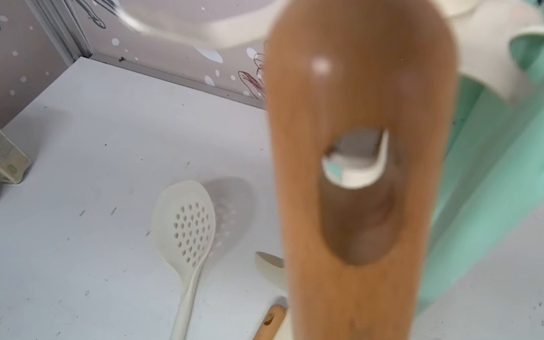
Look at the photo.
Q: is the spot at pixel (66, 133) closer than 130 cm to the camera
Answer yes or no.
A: Yes
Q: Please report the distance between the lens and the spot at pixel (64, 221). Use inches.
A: ~20.6 in
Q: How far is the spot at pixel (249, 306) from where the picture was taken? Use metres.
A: ~0.426 m
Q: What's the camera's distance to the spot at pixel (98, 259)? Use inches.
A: ~19.1 in
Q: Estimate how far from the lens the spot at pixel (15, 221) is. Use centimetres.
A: ~52.9 cm
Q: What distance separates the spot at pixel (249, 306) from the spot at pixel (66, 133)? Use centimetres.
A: ~40.9 cm
